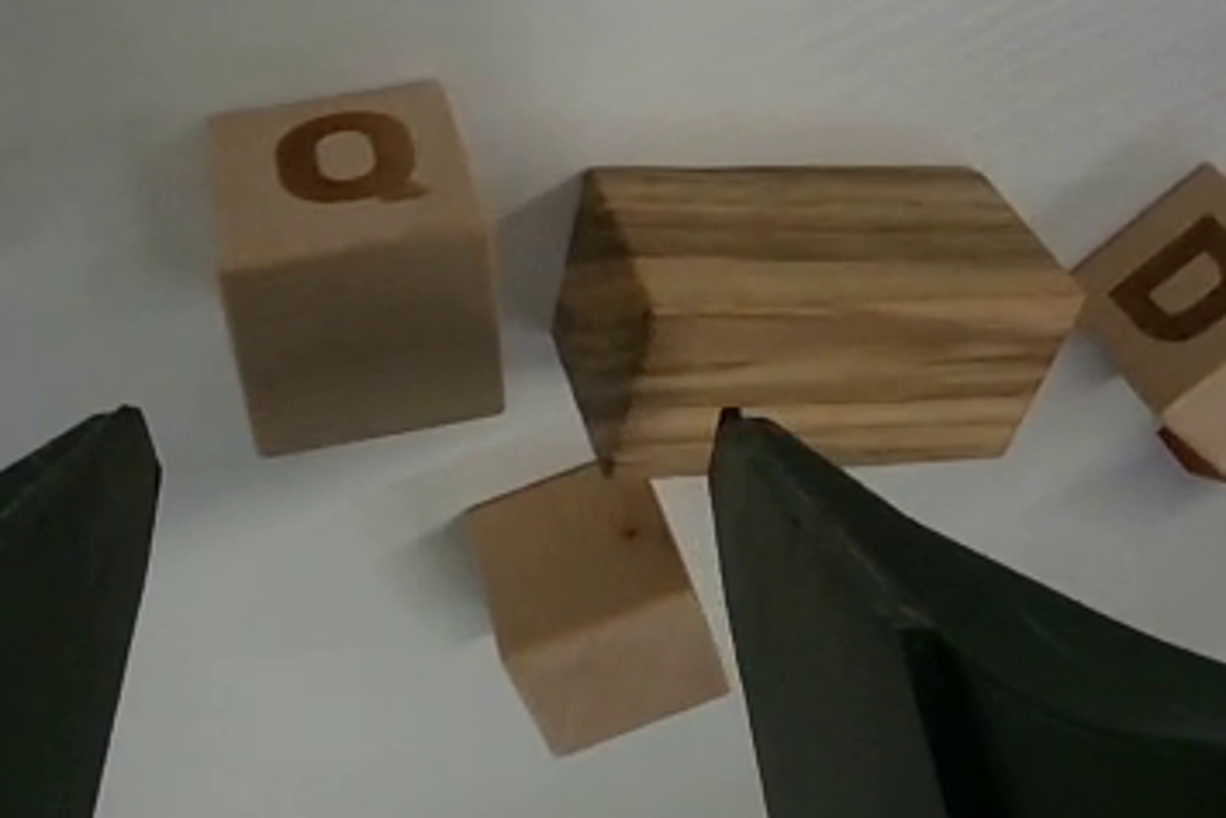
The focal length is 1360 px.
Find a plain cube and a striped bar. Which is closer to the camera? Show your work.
Plain cube: at (595, 612), depth ≈ 19.7 cm
Striped bar: at (820, 315), depth ≈ 16.4 cm
Compare the depths: 16.4 < 19.7
Closer to the camera: striped bar
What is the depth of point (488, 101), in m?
0.169
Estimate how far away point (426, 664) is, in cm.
23.9
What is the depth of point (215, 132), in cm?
16.1
